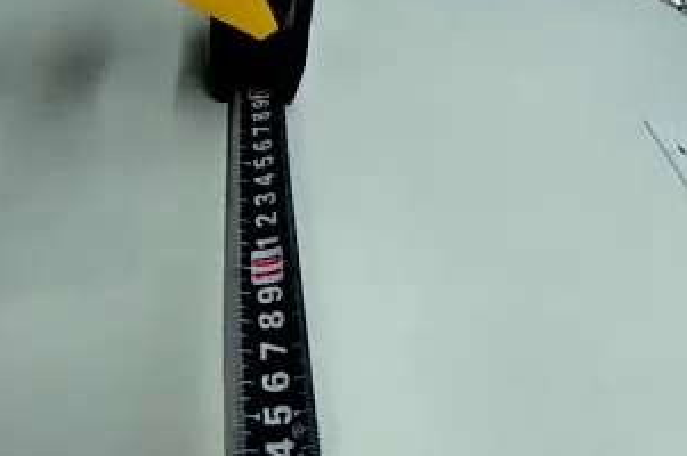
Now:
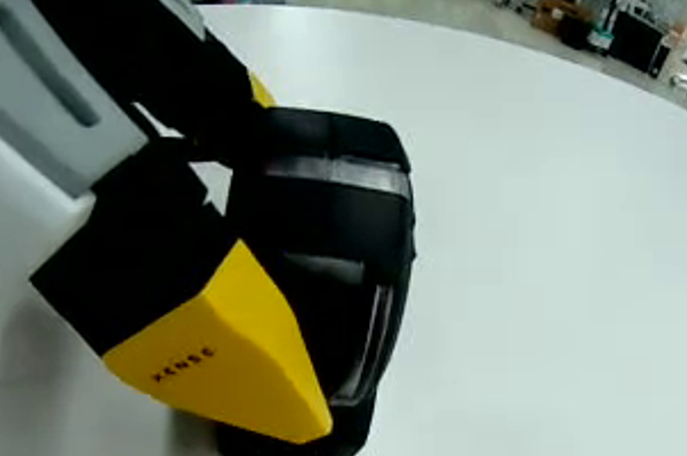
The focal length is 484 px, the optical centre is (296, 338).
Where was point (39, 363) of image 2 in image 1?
[75, 86]
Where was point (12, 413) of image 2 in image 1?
[59, 107]
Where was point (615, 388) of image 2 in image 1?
[504, 102]
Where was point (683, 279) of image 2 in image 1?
[586, 67]
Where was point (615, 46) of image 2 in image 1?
out of view
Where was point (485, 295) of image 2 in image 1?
[396, 44]
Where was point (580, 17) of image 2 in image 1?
out of view
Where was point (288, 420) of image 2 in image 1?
[241, 16]
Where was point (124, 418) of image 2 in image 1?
[139, 96]
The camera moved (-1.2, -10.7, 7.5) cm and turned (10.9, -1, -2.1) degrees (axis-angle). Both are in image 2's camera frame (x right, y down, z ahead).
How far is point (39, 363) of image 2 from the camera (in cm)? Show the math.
In image 1: (75, 86)
Lens distortion: too large to triangulate
Estimated depth ≈ 16.0 cm
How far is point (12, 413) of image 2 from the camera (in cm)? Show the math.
In image 1: (59, 107)
Lens distortion: too large to triangulate
Estimated depth ≈ 14.7 cm
